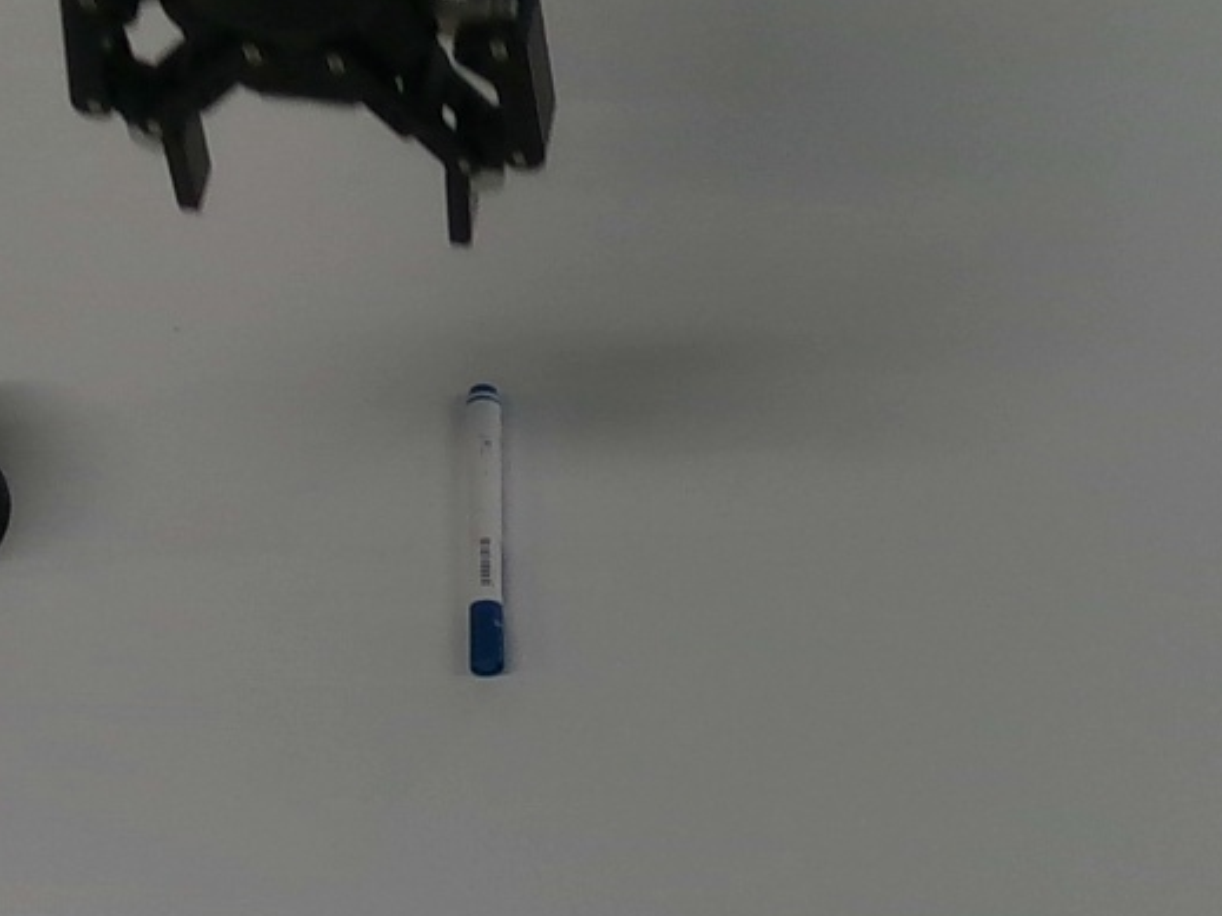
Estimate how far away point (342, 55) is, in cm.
62.5
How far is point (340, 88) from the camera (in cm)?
63.7
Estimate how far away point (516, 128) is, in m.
0.652
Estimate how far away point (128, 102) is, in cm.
67.3
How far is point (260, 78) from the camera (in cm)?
64.9
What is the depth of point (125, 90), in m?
0.669
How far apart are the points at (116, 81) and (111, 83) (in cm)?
0.4
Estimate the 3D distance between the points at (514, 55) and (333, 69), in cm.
5.5
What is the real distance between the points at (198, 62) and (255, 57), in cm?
2.1
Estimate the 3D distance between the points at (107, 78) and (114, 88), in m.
0.009
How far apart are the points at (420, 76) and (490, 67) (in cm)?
3.8
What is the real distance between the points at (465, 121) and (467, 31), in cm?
4.5
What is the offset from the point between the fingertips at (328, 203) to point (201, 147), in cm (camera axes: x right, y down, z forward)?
-4.1, -1.7, -0.9
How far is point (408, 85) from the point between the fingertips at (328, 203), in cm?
6.8
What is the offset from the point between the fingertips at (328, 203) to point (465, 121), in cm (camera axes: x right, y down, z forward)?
5.1, -1.6, -4.4
